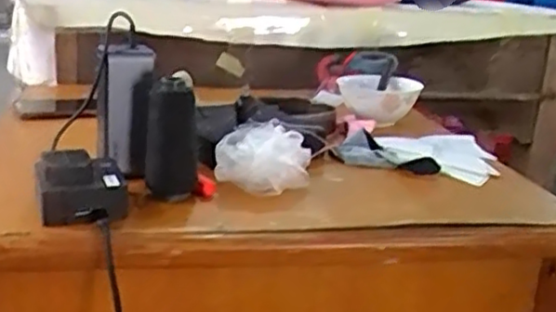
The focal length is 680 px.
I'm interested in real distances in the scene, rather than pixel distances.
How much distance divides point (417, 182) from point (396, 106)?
0.27 meters

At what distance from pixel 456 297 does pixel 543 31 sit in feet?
3.28

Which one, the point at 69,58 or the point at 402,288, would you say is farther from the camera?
the point at 69,58

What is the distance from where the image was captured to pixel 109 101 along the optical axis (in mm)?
678

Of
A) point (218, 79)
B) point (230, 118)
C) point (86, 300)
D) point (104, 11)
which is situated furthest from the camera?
point (218, 79)

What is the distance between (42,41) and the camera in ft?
3.68

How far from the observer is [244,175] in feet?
2.19

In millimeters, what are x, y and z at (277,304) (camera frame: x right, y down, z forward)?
(0, 138, 635)

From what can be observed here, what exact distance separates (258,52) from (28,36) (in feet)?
1.41

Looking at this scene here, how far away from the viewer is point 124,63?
672 mm

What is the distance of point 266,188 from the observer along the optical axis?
0.67 meters

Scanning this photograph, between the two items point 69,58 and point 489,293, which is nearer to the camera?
point 489,293

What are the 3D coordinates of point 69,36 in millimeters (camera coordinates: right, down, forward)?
(-341, -195, 1113)

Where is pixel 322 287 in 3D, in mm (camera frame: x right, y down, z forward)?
(41, 122, 635)

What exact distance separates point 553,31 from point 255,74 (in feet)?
2.05

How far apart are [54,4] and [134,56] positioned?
0.53 metres

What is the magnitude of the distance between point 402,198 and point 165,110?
0.836 feet

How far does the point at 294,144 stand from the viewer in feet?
2.33

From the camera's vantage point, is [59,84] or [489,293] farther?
[59,84]

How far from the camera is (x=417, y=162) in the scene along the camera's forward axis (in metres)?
0.79

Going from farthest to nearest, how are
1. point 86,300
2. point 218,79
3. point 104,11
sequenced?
point 218,79 → point 104,11 → point 86,300

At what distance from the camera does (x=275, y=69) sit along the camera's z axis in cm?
128.7

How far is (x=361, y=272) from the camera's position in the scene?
62.8 centimetres
